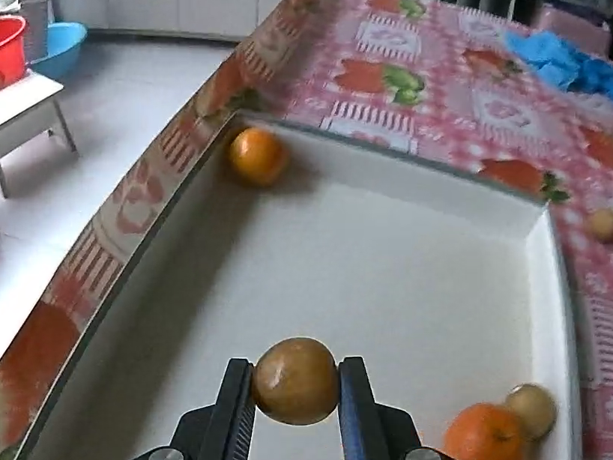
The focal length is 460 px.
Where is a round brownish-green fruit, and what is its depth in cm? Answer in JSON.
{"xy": [294, 381], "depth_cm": 10.9}
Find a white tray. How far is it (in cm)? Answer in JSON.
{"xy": [419, 270], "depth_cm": 25.8}
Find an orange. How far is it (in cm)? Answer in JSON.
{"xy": [485, 435], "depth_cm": 16.3}
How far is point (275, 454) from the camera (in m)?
0.181
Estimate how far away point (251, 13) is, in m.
1.427
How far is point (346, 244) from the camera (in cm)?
26.4
